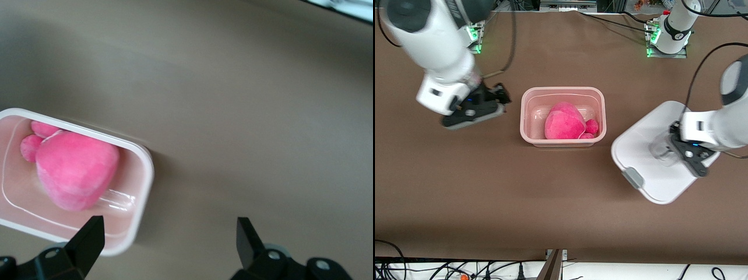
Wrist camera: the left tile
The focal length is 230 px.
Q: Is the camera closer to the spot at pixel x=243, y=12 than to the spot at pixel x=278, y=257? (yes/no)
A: no
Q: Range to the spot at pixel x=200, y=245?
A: The spot at pixel x=200, y=245 sits about 58.4 cm away.
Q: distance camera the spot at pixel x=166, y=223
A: Estimated at 58.0 cm.
